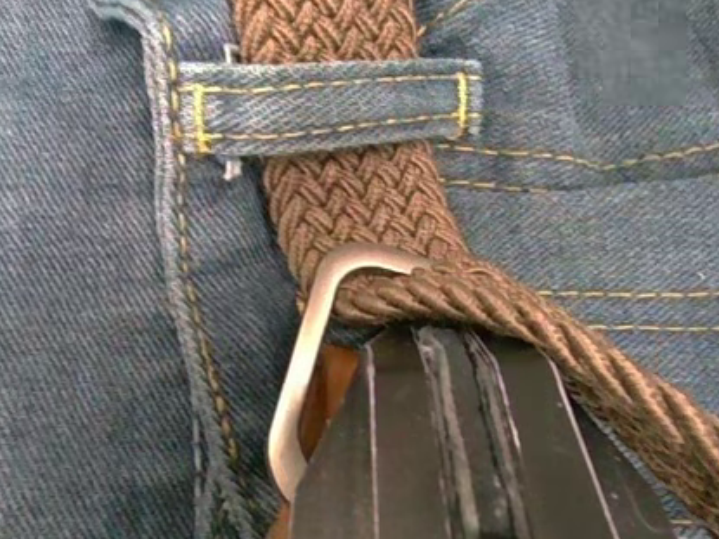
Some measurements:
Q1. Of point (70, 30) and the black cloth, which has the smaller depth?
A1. Not in the image

